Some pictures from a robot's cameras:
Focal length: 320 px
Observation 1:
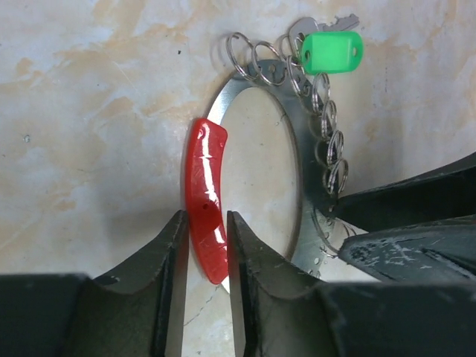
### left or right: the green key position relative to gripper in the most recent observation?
right

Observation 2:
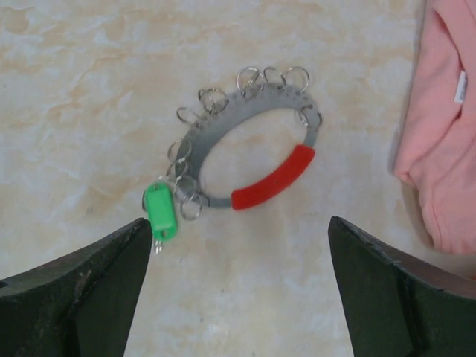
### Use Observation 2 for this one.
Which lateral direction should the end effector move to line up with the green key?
left

